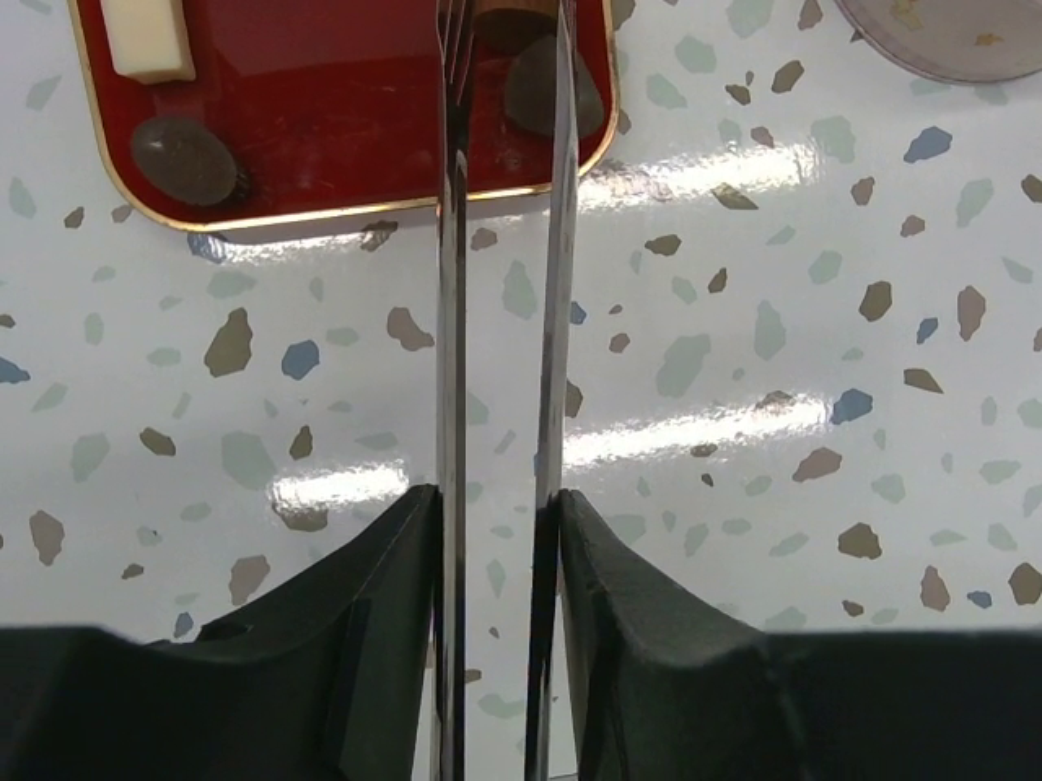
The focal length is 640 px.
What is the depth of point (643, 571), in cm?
9.4
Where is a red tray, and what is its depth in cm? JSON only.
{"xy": [319, 88], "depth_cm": 21.8}
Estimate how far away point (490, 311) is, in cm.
23.4
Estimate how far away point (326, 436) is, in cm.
23.7
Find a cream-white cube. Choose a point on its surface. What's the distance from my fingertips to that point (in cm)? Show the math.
Where the fingertips would meet: at (496, 500), depth ≈ 14.8 cm
Cream-white cube: at (147, 31), depth ≈ 19.6 cm
Ahead = object depth - fingertip depth = 19.6 - 14.8 = 4.8 cm
Right of the fingertips ≈ -11.2 cm
Down from the fingertips ≈ -13.8 cm
Straight-line distance = √(ahead² + right² + down²) = √(4.8² + (-11.2)² + (-13.8)²) = 18.4 cm
